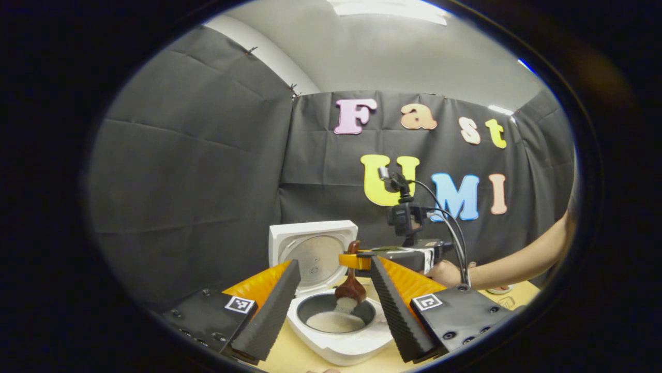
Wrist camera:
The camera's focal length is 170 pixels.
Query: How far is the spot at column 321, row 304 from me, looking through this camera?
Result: 382 millimeters
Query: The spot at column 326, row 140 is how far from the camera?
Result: 1053 millimeters
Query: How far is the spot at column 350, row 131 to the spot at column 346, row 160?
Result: 232 millimeters
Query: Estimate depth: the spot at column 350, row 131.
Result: 1031 millimeters
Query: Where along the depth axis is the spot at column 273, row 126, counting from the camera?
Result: 966 millimeters
